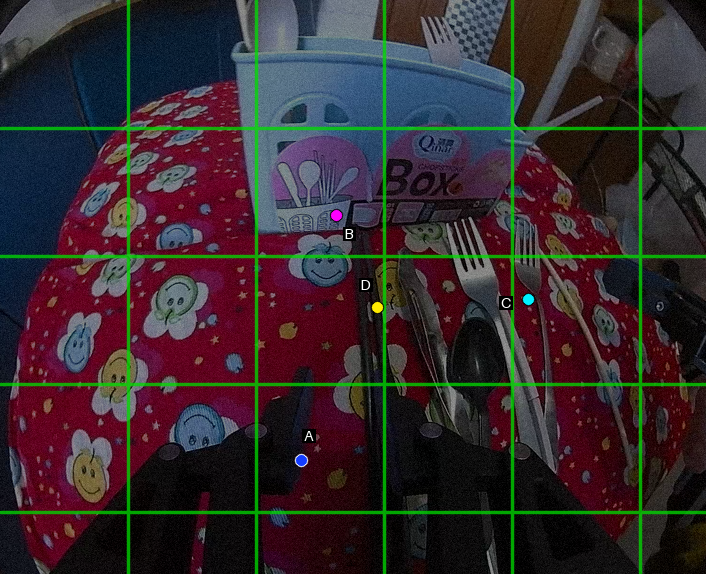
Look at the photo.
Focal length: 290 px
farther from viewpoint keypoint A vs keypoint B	keypoint B
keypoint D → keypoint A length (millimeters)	90
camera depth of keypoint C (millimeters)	169
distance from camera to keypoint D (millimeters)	151
